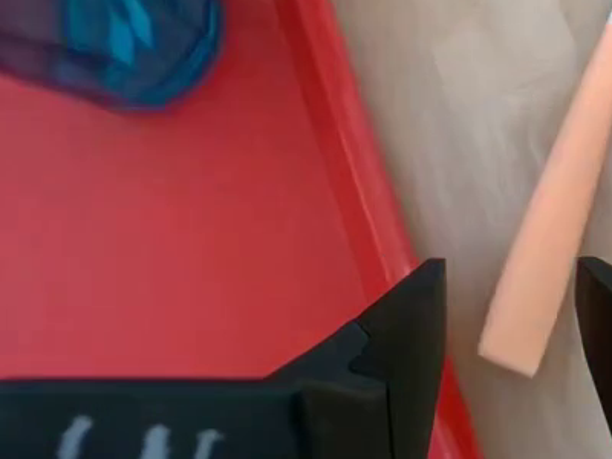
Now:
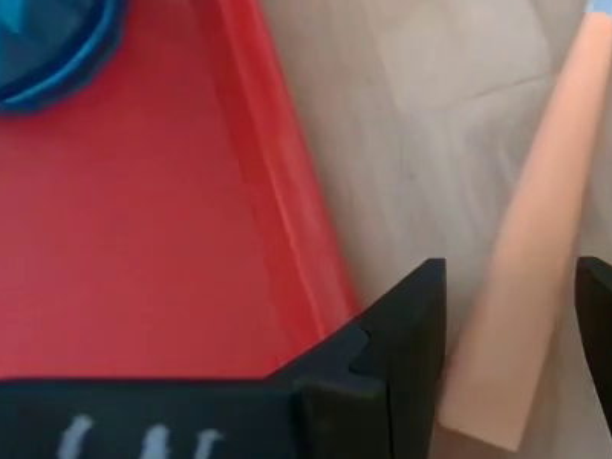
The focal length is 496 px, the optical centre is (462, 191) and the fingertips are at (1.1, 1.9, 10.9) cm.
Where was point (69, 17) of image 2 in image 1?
[184, 35]
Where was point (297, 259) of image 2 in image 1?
[373, 227]
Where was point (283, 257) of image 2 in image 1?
[362, 224]
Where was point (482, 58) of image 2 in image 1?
[518, 58]
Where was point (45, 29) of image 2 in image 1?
[170, 45]
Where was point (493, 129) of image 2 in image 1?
[526, 121]
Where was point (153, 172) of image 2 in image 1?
[256, 158]
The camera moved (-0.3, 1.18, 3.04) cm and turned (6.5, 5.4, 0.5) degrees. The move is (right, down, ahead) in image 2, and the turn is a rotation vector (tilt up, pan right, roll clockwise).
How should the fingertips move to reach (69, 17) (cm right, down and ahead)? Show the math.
In image 1: (184, 35)
Lens distortion: small
Without the rotation = (184, 35) rotated by (-6.5, -5.4, -0.5) degrees = (127, 90)
Parallax in y = 90 - 17 = 73 px
Pixels from centre = 90 - 191 = -101 px
Depth = (focal length × move down - pixels from centre × move ahead) / parallax = (496 × 1.18 - (-101) × 3.04) / 73 = (585.28 - (-307.04)) / 73 = 892.32 / 73 = 12.2 cm
Right of the camera ≈ -9.8 cm
Down from the camera ≈ -4.4 cm
Offset = (right, down, depth) - fingertips = (-9.8, -4.4, 12.2) - (1.1, 1.9, 10.9) = (-10.9, -6.3, 1.3) cm
Is that point where the fingertips would close? no
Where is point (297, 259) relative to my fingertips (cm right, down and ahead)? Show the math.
In image 1: (373, 227)
Lens distortion: small
Without the rotation = (373, 227) rotated by (-6.5, -5.4, -0.5) degrees = (323, 287)
Parallax in y = 287 - 259 = 28 px
Pixels from centre = 287 - 191 = 96 px
Depth = (focal length × move down - pixels from centre × move ahead) / parallax = (496 × 1.18 - 96 × 3.04) / 28 = (585.28 - 291.84) / 28 = 293.44 / 28 = 10.5 cm
Right of the camera = (x - centre x) × depth / focal length = (297 - 462) × 10.5 / 496 = -3.5 cm
Down from the camera = (y - centre y) × depth / focal length = (259 - 191) × 10.5 / 496 = 1.4 cm
Offset = (right, down, depth) - fingertips = (-3.5, 1.4, 10.5) - (1.1, 1.9, 10.9) = (-4.6, -0.5, -0.4) cm
Is that point where the fingertips would close? maybe
